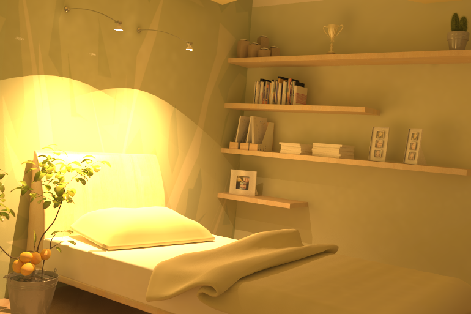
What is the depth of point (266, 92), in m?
4.710
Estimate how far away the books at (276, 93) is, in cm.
466.0
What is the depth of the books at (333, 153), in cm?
434.1
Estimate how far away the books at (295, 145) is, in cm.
454.2
